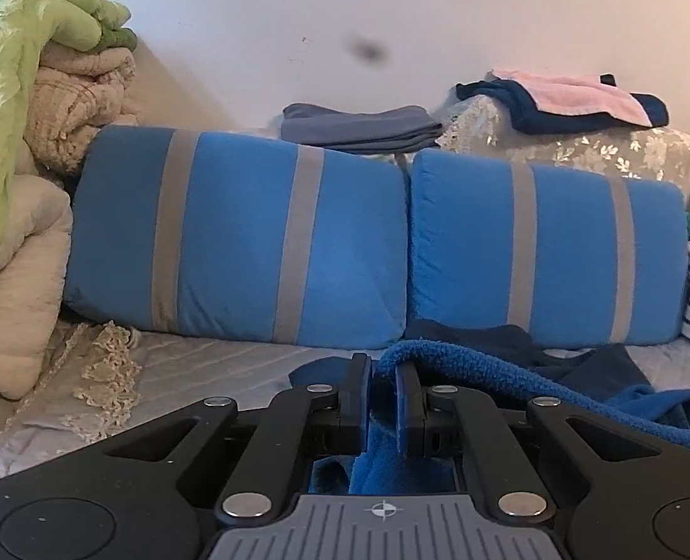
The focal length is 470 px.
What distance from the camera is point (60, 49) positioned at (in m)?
0.574

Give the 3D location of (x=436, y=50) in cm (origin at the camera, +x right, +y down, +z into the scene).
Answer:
(18.3, -47.2, 86.0)

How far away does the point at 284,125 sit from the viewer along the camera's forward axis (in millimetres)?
801

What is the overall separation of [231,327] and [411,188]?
0.352 metres

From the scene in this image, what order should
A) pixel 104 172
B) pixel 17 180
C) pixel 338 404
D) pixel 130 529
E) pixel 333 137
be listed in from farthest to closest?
pixel 333 137, pixel 104 172, pixel 17 180, pixel 338 404, pixel 130 529

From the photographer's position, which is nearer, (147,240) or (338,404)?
(338,404)

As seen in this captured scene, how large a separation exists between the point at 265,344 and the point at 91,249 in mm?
300

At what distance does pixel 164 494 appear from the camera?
0.203 ft

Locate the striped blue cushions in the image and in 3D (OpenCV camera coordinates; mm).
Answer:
[356,232], at (17, -71, 689)

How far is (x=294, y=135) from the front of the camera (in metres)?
0.783

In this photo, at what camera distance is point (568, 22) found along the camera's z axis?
0.831 meters

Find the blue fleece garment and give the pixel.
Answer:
(663, 407)

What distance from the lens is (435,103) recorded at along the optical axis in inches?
35.22

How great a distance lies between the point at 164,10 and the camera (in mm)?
783

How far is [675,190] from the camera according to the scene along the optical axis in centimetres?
68.3

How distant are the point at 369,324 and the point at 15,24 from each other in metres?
0.645

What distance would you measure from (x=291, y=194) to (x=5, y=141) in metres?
0.409

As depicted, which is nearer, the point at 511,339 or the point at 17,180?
the point at 17,180

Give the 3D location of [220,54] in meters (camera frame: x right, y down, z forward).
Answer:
(-0.258, -0.450, 0.835)
